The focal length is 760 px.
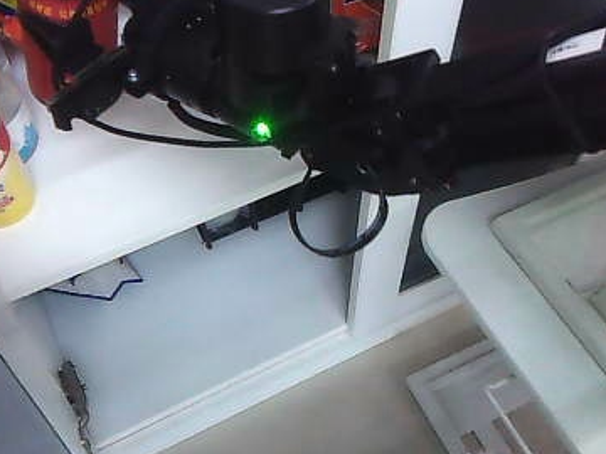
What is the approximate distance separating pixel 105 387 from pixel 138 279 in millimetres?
168

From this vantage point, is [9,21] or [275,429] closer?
[9,21]

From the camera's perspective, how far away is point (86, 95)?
0.44 metres

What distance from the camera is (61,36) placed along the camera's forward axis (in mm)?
438

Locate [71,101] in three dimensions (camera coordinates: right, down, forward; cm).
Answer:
(-13.6, -7.4, 43.9)

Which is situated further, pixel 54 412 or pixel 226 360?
pixel 226 360

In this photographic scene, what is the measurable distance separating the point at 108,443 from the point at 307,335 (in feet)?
1.01

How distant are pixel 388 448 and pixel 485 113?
83.6cm

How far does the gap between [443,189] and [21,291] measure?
438mm

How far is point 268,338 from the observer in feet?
3.66

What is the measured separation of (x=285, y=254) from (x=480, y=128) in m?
0.83

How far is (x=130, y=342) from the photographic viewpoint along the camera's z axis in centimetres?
110.5

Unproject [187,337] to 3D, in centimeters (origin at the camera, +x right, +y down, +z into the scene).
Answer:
(-16.7, 15.9, 111.2)

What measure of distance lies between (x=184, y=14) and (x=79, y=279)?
779 mm

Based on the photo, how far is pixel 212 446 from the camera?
3.667ft

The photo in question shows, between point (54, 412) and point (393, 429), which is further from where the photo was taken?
point (393, 429)

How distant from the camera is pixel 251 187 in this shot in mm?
750

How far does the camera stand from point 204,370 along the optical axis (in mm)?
1087

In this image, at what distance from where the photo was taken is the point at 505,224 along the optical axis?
863 mm

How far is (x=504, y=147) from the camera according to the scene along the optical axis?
0.38m

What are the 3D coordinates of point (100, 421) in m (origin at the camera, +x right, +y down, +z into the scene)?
(-0.274, 0.261, 1.044)
